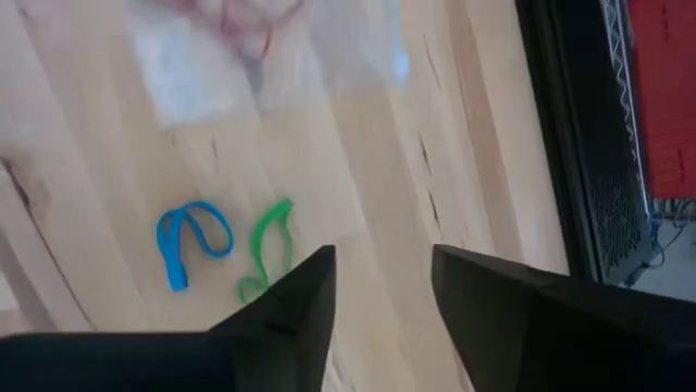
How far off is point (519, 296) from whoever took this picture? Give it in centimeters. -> about 6.7 centimeters
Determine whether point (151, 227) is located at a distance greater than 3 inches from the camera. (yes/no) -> yes
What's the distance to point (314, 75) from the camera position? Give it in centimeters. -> about 21.4 centimeters
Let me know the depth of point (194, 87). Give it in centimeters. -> about 18.5 centimeters
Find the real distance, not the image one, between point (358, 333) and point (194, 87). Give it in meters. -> about 0.177 meters
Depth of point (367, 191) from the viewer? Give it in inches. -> about 9.1 inches
